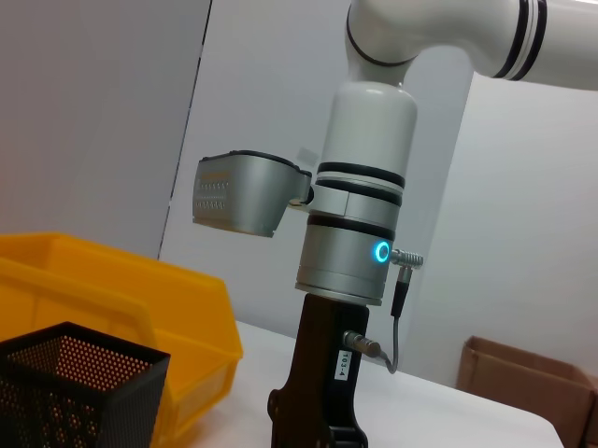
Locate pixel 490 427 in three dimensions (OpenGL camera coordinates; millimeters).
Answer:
(222, -228, -649)

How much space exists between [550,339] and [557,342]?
3.1 cm

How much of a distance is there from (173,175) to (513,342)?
6.954ft

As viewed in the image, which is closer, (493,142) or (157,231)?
(157,231)

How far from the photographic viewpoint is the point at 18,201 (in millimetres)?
576

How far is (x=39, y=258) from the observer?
536 mm

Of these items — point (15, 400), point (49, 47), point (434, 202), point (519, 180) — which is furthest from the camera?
point (519, 180)

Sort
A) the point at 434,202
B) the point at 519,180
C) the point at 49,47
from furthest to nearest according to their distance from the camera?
the point at 519,180 > the point at 434,202 > the point at 49,47

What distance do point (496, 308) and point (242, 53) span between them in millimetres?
2043

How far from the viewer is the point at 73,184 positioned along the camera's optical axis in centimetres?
65.2

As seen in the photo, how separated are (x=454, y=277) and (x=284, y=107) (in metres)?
1.905

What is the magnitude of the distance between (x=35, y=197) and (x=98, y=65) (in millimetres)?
169

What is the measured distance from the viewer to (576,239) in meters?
2.484

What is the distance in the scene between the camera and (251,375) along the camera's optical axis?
637 millimetres

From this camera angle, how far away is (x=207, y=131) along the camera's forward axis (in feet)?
2.910

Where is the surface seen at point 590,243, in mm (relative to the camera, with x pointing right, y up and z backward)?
(1284, -70, -2477)

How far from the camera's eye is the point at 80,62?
0.623 metres

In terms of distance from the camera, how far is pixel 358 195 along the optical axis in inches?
15.69

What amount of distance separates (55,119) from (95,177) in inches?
4.14

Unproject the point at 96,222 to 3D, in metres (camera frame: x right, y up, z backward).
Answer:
(-0.245, 0.005, -0.714)

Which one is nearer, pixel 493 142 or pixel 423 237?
pixel 423 237

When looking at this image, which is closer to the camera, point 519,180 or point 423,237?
point 423,237

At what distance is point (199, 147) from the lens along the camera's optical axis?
2.917 feet
